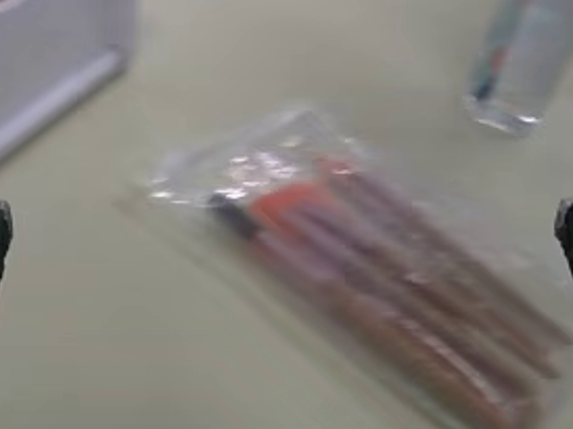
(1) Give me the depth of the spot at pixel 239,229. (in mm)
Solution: about 277 millimetres
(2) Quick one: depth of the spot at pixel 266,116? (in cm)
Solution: about 32.3 centimetres
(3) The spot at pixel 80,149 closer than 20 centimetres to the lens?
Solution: no
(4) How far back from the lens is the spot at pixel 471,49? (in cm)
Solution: about 37.4 centimetres
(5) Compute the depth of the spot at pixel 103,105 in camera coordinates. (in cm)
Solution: about 31.6 centimetres
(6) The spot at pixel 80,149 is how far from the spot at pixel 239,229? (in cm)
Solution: about 6.9 centimetres
